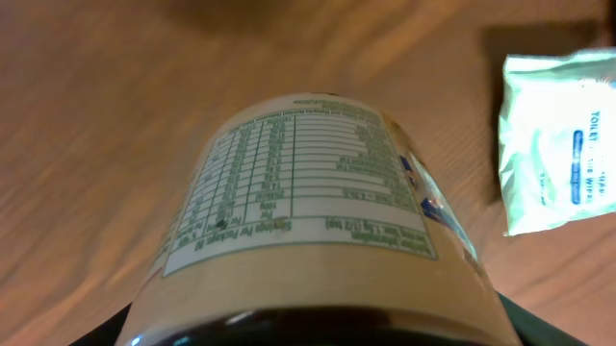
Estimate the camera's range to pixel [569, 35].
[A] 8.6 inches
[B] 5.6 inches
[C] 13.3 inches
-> [A]
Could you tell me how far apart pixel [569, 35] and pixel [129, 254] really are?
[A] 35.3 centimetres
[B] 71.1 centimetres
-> [A]
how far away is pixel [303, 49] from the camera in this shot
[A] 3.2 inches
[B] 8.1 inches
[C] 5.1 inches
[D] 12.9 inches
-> [B]
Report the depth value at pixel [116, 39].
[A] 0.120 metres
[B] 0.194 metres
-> [B]
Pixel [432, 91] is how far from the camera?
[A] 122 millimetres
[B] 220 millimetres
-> [B]
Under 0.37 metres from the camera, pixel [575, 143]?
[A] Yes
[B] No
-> [A]
